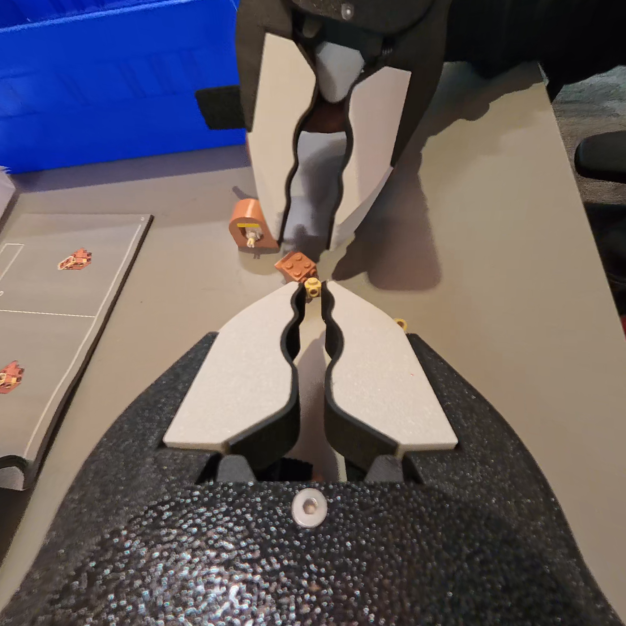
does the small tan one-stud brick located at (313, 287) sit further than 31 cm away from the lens No.
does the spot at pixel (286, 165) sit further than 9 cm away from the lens Yes.
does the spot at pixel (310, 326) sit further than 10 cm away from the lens Yes.
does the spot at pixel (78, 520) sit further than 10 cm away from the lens No.
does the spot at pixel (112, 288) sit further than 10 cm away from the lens Yes.
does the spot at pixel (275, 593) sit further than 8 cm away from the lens No.
